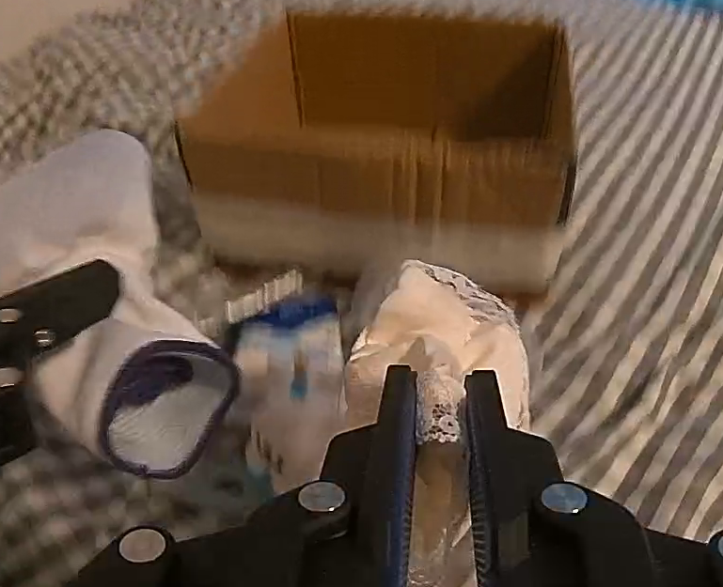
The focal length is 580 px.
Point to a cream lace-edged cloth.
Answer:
(440, 329)

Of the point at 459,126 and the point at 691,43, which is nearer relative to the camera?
the point at 459,126

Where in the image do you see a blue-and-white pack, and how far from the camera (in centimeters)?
(290, 347), 26.7 centimeters

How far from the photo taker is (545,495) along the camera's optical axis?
0.248ft

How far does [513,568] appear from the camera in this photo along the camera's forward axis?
0.220 feet

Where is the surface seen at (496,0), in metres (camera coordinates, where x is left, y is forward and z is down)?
(-0.152, 0.603, -0.342)

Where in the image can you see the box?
(384, 141)

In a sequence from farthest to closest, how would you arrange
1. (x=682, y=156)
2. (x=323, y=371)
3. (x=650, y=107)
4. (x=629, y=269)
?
1. (x=650, y=107)
2. (x=682, y=156)
3. (x=629, y=269)
4. (x=323, y=371)

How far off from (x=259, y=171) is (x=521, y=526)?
0.25 m

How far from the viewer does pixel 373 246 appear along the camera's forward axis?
1.023 feet

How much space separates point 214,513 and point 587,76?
47.7 centimetres

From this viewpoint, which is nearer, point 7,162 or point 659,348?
point 659,348

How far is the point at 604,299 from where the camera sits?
32.1 cm

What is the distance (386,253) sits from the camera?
12.34 inches

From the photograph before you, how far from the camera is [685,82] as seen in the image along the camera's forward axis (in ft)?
1.51

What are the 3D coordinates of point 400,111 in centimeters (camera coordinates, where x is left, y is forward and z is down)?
(-2.9, 44.5, -14.4)

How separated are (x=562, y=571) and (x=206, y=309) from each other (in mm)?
293

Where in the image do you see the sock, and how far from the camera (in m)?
(83,244), 0.153 m

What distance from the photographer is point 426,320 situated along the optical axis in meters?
0.13

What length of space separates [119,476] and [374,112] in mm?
329

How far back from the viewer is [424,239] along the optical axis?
0.987 feet
